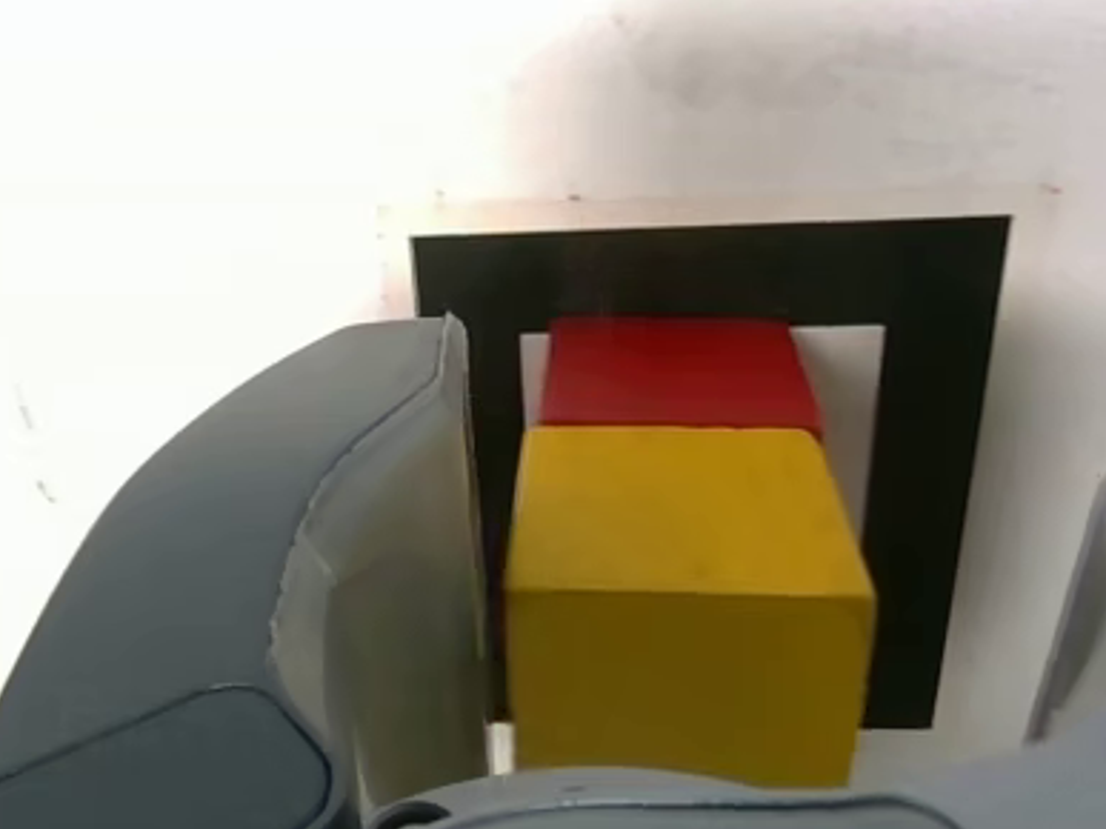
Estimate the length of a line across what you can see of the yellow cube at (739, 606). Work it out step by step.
Physical span ≈ 4.0 cm
Endpoints: (506, 601), (872, 609)
Span in pixels = sqrt((872 - 506)^2 + (609 - 601)^2) = 366 px
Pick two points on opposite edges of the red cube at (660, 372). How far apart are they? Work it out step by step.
Physical span ≈ 4.0 cm
Endpoints: (546, 366), (808, 380)
Span in pixels = sqrt((808 - 546)^2 + (380 - 366)^2) = 262 px
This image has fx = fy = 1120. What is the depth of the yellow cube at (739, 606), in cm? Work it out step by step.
Depth = focal length * physical span / span in pixels = 1120 * 4.0 / 366 = 12.2 cm
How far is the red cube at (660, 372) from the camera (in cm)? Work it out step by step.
Depth = focal length * physical span / span in pixels = 1120 * 4.0 / 262 = 17.1 cm
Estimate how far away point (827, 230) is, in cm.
18.0
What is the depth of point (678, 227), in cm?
18.3
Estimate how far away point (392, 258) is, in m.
0.191
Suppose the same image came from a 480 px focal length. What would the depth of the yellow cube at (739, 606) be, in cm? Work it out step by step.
Depth = focal length * physical span / span in pixels = 480 * 4.0 / 366 = 5.2 cm
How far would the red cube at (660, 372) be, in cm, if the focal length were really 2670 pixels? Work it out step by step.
Depth = focal length * physical span / span in pixels = 2670 * 4.0 / 262 = 40.8 cm
